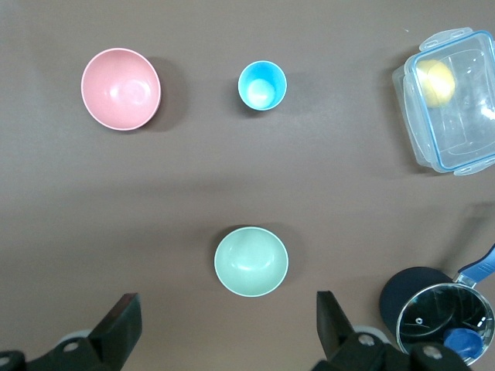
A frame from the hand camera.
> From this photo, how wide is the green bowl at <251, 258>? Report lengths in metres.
0.139 metres
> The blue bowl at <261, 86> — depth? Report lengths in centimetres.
54.2 centimetres
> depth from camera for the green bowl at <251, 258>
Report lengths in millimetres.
593 millimetres
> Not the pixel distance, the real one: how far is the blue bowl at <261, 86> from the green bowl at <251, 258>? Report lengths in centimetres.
32.8 centimetres
